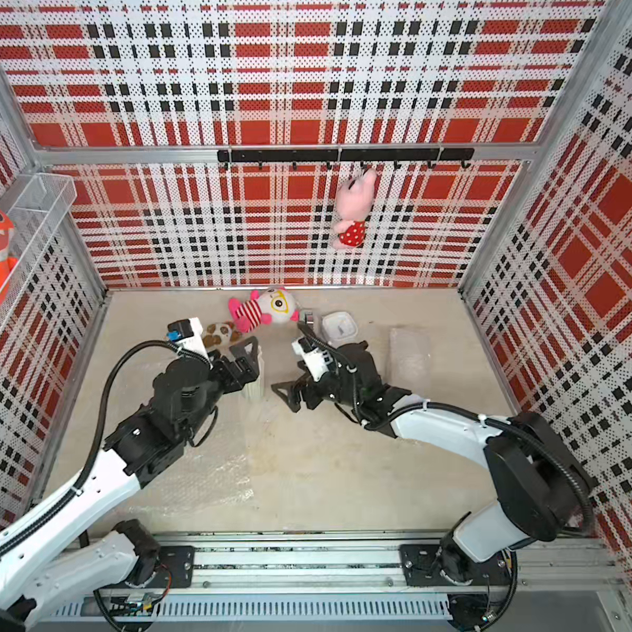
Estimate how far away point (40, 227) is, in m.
0.78
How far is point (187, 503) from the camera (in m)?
0.82
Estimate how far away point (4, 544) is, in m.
0.41
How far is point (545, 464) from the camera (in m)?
0.49
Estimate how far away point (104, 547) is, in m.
0.60
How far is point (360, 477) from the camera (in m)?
0.87
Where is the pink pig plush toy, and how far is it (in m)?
(355, 198), 0.926 m
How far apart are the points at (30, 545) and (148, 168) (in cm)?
83.3
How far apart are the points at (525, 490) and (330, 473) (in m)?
0.47
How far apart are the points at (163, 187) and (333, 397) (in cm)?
68.8
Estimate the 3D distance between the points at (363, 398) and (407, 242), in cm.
65.9
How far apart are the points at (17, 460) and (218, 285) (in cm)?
72.8
